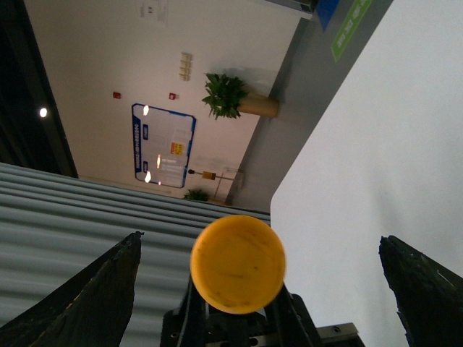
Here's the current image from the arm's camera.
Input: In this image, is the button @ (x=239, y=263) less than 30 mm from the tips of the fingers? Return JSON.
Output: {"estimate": true}
